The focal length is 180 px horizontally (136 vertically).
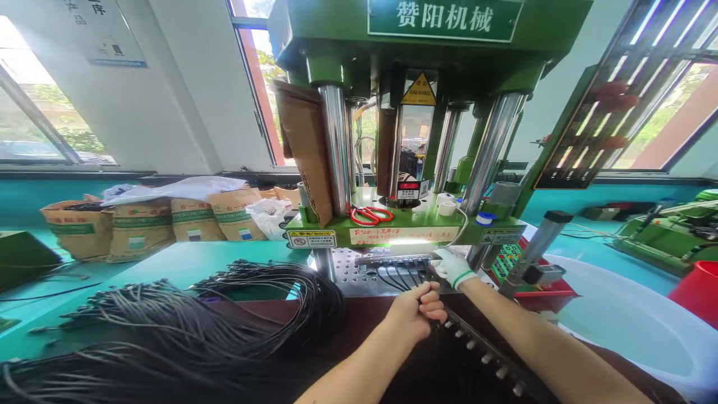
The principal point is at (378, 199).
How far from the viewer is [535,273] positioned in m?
0.323

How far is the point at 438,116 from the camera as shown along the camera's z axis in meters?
0.327

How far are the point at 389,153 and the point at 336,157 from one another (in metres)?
0.161

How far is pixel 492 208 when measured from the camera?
0.338m

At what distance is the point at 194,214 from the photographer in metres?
1.493

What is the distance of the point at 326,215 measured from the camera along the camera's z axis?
1.044 ft

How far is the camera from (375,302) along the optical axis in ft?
1.252

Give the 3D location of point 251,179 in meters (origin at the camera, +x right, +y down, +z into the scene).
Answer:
(-1.364, -0.289, 1.887)

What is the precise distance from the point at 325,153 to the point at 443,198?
0.276 metres

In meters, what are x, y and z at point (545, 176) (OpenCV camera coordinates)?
(0.296, -0.054, 0.312)

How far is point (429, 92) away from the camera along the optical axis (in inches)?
10.61

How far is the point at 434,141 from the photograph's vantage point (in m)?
0.354

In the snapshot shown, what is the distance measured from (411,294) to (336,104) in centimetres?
40.2

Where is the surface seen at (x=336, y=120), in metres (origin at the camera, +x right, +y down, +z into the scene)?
(-0.063, -0.154, 0.259)

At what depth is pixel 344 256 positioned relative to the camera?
1.750ft
